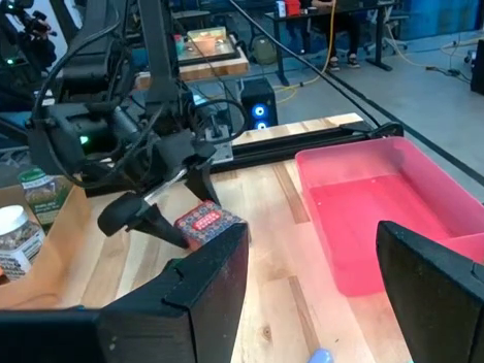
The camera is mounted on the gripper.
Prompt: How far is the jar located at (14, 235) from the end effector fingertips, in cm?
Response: approximately 43.2 centimetres

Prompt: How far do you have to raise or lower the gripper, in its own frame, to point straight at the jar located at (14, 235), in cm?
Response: 13.3 centimetres down

